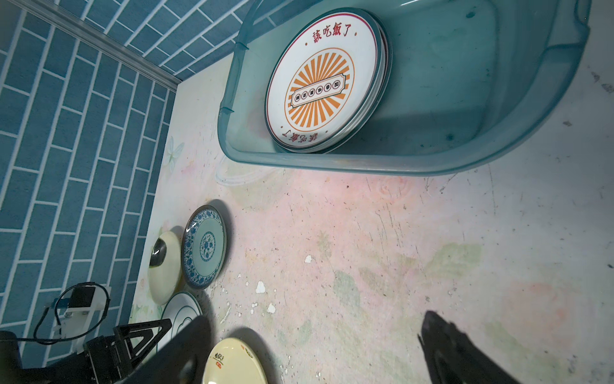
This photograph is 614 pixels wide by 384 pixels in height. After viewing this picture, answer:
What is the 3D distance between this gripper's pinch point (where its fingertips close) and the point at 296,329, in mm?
226

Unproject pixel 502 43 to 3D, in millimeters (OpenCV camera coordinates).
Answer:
(192, -144, 214)

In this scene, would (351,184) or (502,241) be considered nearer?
(502,241)

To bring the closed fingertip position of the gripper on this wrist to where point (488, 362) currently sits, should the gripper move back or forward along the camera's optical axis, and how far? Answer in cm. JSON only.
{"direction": "back", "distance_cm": 2.8}

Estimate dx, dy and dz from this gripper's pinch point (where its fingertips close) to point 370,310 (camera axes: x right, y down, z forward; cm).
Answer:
(6.8, 6.6, 14.7)

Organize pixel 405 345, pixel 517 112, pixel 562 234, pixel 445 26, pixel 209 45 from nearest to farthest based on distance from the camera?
pixel 517 112, pixel 562 234, pixel 405 345, pixel 445 26, pixel 209 45

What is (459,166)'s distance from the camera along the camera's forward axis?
0.147 m

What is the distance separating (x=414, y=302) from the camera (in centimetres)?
21.9

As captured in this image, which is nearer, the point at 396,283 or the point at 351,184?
the point at 396,283

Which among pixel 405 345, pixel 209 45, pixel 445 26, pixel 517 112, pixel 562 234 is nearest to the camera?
pixel 517 112

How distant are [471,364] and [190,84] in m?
0.767

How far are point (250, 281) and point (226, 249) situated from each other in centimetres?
8.5

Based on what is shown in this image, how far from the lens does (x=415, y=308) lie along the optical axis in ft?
0.717

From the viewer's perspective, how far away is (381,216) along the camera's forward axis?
253 millimetres

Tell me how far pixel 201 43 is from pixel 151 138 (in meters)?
0.315

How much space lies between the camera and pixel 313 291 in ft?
0.937

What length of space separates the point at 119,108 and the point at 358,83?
0.691 meters

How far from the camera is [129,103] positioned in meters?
0.621

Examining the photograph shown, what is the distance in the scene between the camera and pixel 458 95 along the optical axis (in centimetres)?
22.8

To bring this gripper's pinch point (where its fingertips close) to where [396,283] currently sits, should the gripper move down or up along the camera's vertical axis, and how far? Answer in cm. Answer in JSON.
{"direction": "down", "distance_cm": 3.4}

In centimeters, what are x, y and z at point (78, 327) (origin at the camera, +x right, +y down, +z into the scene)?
(-31.5, 16.3, 29.3)

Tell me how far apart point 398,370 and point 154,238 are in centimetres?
62.4

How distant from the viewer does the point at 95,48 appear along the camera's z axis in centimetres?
55.9

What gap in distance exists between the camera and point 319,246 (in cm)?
29.3

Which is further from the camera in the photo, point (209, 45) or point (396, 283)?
point (209, 45)

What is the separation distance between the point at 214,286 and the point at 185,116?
452 mm

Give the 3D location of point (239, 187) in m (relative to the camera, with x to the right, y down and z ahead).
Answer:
(-0.134, -0.020, 0.415)
